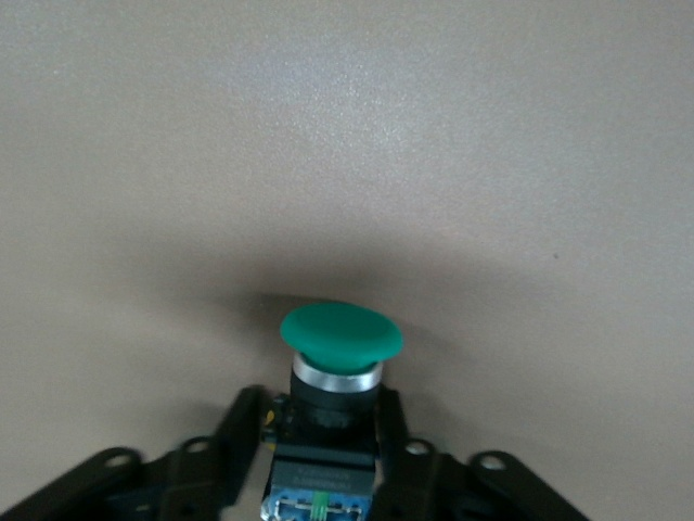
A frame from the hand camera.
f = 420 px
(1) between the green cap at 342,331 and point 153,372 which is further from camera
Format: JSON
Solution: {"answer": "point 153,372"}
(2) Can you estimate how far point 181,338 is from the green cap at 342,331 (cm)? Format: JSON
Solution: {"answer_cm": 6.7}
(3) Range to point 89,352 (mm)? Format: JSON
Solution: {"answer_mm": 159}
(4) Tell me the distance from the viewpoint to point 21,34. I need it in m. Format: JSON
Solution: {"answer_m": 0.144}
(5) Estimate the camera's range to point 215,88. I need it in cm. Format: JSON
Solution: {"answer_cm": 14.3}
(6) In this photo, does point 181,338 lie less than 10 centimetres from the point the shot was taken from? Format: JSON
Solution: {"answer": false}
